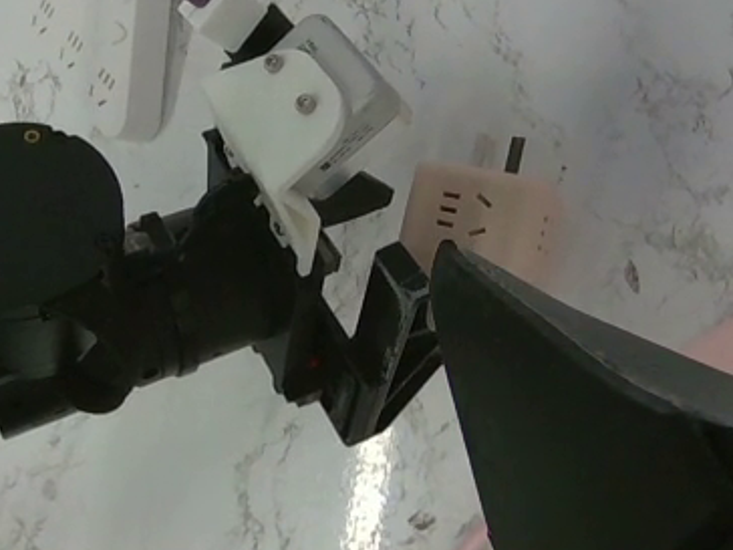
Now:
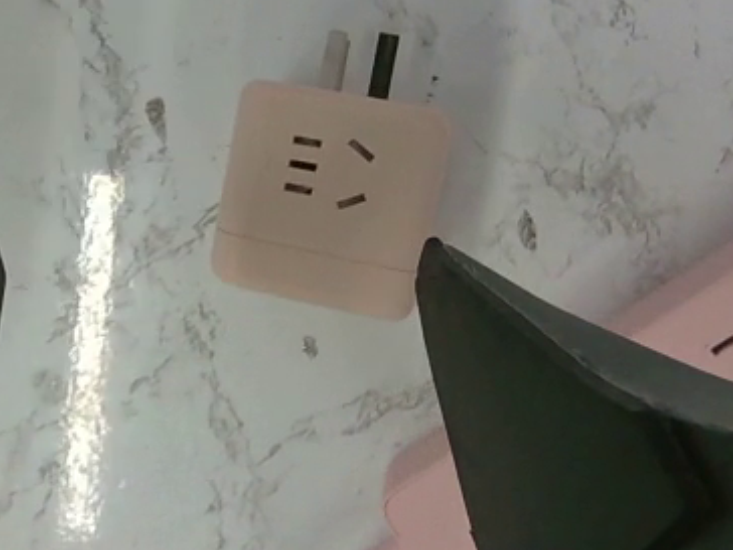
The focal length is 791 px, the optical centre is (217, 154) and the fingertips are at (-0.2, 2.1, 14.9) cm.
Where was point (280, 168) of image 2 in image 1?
[434, 211]
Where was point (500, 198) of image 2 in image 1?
[611, 252]
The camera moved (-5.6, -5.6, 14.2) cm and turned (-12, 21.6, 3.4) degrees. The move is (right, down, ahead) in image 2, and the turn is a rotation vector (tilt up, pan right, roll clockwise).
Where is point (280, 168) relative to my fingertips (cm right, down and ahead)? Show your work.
Same point in image 1: (434, 211)
Lens distortion: small
With the camera's turn undone = (434, 211) rotated by (12, -21.6, -3.4) degrees = (128, 40)
Parallax in x = 128 - 280 = -152 px
Pixels from centre = 128 - 217 = -89 px
Depth = (focal length × move right - pixels from centre × move ahead) / parallax = (791 × (-5.6) - (-89) × 14.2) / (-152) = (-4429.6 - (-1263.8)) / (-152) = -3165.8 / (-152) = 20.8 cm
Right of the camera = (x - centre x) × depth / focal length = (280 - 217) × 20.8 / 791 = 1.7 cm
Down from the camera = (y - centre y) × depth / focal length = (168 - 154) × 20.8 / 791 = 0.4 cm
From the fingertips = (right, down, depth) - fingertips = (1.7, 0.4, 20.8) - (-0.2, 2.1, 14.9) = (1.9, -1.7, 5.9) cm
Between the fingers? no
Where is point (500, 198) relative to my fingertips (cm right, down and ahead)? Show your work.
Same point in image 1: (611, 252)
Lens distortion: small
With the camera's turn undone = (611, 252) rotated by (12, -21.6, -3.4) degrees = (283, 70)
Parallax in x = 283 - 500 = -217 px
Pixels from centre = 283 - 217 = 66 px
Depth = (focal length × move right - pixels from centre × move ahead) / parallax = (791 × (-5.6) - 66 × 14.2) / (-217) = (-4429.6 - 937.2) / (-217) = -5366.8 / (-217) = 24.7 cm
Right of the camera = (x - centre x) × depth / focal length = (500 - 217) × 24.7 / 791 = 8.8 cm
Down from the camera = (y - centre y) × depth / focal length = (198 - 154) × 24.7 / 791 = 1.4 cm
From the fingertips = (right, down, depth) - fingertips = (8.8, 1.4, 24.7) - (-0.2, 2.1, 14.9) = (9.0, -0.7, 9.8) cm
Between the fingers? no
